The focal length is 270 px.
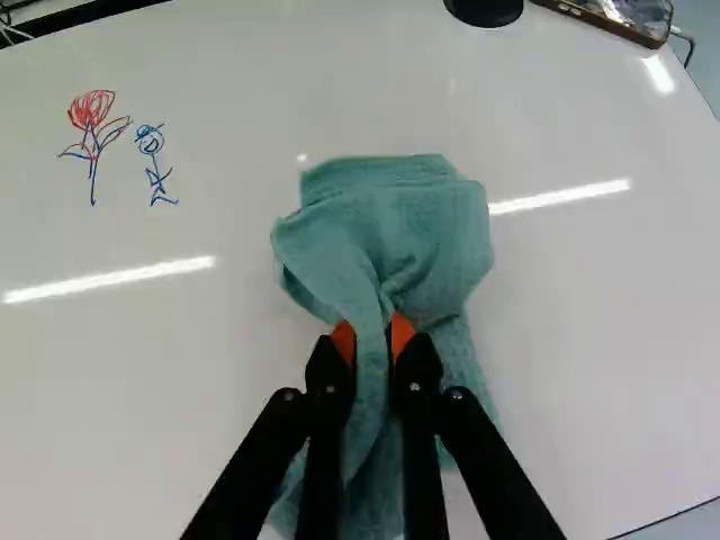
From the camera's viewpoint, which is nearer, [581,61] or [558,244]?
[558,244]

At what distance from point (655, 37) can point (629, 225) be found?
232mm

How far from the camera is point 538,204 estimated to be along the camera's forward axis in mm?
235

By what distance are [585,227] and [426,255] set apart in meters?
0.171

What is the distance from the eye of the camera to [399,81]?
0.883 feet

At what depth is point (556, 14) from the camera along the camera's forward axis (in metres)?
0.289

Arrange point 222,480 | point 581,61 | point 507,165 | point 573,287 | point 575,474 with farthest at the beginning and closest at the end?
1. point 581,61
2. point 507,165
3. point 573,287
4. point 575,474
5. point 222,480

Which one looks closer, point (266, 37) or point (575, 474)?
point (575, 474)

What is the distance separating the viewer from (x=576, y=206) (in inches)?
9.19

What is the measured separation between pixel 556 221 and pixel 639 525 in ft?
0.760

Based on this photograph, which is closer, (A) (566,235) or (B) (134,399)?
(B) (134,399)

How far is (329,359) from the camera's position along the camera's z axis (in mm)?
119

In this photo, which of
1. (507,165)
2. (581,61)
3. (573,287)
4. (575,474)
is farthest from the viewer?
(581,61)

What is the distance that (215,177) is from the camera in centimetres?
24.6

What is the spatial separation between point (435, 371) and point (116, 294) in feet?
0.863

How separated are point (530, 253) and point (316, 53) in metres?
0.293

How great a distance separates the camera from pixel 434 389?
0.113 metres

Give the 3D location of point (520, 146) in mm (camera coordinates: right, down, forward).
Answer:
(141, -124, 249)

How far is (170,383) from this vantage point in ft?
0.666

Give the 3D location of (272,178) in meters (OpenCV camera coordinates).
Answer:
(-0.088, -0.093, 0.245)

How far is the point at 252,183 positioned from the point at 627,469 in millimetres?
371

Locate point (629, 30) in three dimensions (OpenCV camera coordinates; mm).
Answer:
(281, -269, 272)

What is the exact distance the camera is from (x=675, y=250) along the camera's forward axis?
0.730 ft
